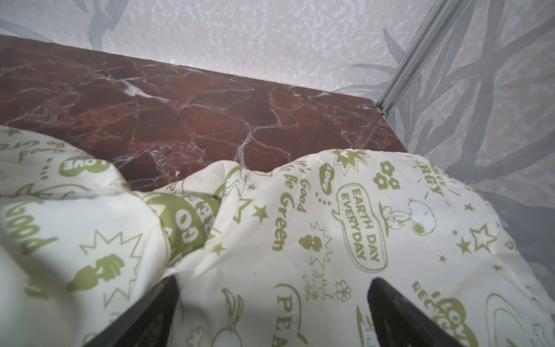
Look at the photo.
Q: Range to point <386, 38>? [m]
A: 0.381 m or so.
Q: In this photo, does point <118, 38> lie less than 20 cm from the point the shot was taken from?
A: No.
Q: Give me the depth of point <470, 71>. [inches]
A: It's roughly 12.2 in from the lens.
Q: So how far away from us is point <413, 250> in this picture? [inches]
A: 7.0 in from the camera.
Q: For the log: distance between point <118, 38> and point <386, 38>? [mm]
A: Looks like 505 mm.
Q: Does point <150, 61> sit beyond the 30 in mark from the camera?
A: No.
